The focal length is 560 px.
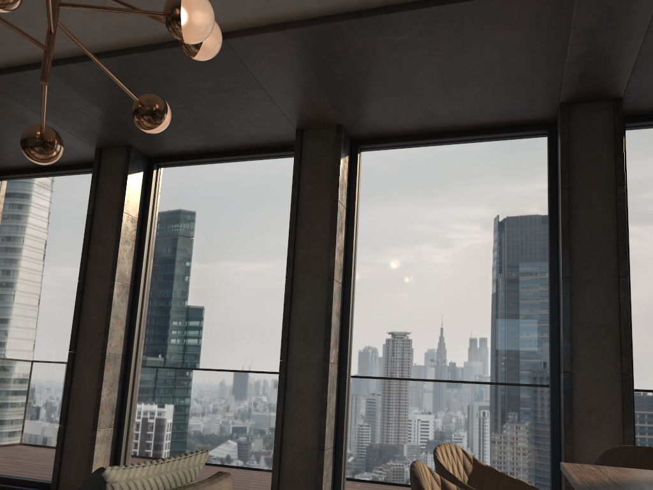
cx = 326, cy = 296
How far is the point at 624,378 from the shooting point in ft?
11.1

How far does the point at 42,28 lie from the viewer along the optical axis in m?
3.39

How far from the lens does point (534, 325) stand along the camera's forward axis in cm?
389

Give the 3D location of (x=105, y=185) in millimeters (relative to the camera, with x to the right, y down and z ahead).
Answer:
(-1937, -975, 4936)

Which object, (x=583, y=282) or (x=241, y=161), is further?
(x=241, y=161)

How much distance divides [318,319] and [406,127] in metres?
1.60

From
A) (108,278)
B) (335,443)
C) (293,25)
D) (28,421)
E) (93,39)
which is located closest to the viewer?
(293,25)

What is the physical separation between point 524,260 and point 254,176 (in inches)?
90.8

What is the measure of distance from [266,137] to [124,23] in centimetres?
149

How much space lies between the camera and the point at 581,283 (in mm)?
3594

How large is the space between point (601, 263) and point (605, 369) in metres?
0.67

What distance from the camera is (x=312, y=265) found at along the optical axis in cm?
419

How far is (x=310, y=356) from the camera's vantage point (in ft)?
13.4

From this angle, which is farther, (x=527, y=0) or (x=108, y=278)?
(x=108, y=278)

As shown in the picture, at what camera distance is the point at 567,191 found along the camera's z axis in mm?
3689

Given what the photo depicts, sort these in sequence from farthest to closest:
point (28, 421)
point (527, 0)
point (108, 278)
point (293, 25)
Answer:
point (28, 421) > point (108, 278) > point (293, 25) > point (527, 0)

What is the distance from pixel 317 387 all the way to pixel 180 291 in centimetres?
160

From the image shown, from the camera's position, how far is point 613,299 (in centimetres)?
352

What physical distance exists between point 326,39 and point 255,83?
714 millimetres

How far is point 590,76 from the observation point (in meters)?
3.48

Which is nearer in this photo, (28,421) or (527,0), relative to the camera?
(527,0)

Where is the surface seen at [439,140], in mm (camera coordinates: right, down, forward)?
(866, -1198, 4309)

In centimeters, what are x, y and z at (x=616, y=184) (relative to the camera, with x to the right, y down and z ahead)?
(186, -72, 362)
